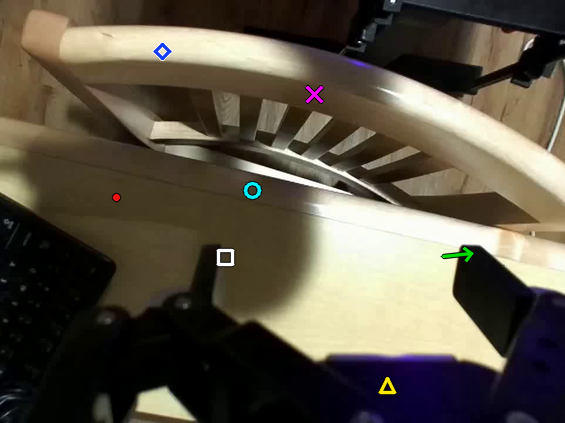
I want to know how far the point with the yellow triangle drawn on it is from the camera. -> ~3.5 in
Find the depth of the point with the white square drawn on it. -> ~16.5 in
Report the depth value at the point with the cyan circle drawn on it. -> ~16.3 in
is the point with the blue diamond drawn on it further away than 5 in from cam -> Yes
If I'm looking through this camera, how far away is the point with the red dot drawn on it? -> ~15.8 in
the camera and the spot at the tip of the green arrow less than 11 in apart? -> Yes
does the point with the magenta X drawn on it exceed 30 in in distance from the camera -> No
